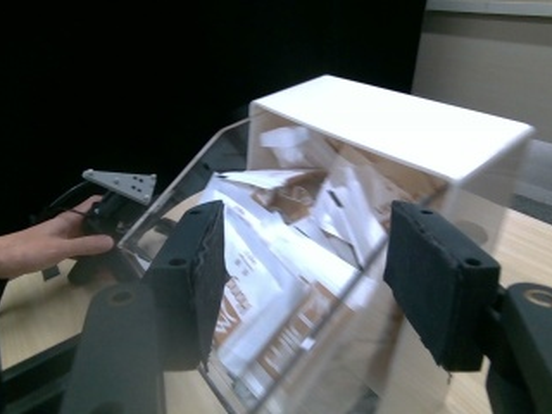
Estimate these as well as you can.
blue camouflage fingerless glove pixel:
blue camouflage fingerless glove not visible
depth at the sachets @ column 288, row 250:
7.0 in
